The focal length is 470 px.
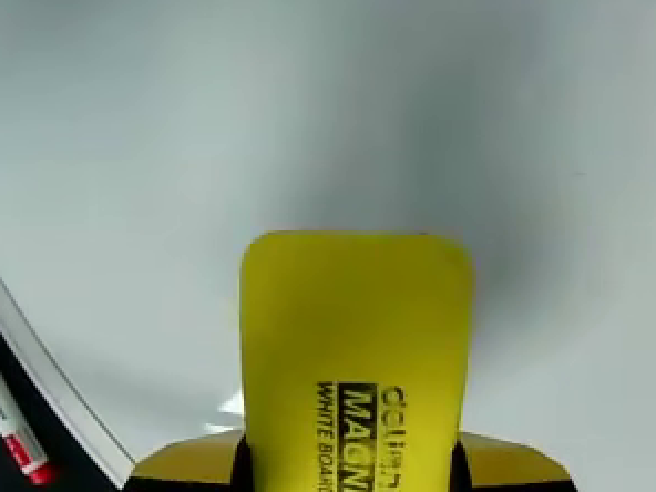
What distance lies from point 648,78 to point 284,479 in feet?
0.693

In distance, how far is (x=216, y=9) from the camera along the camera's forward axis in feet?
0.567

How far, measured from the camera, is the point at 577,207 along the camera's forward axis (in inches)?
6.54

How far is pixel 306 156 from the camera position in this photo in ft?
0.560

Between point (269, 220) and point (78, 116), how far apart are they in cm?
9.7

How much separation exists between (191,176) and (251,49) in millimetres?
55

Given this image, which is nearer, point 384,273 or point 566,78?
point 384,273

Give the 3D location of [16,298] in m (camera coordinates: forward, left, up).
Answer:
(0.175, 0.140, -0.024)

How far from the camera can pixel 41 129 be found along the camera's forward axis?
176mm

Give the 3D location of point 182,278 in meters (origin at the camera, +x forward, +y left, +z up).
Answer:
(0.172, 0.055, -0.012)

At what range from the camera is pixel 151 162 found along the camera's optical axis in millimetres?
173

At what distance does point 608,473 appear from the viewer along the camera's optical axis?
16.4 cm

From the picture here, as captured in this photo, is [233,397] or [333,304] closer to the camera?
[333,304]

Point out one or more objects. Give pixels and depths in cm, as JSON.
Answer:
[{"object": "eraser", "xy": [360, 413], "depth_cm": 8.9}]

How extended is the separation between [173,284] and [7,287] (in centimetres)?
8.7

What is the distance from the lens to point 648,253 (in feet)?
0.540

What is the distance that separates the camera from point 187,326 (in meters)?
0.172

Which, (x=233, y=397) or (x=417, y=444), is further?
(x=233, y=397)
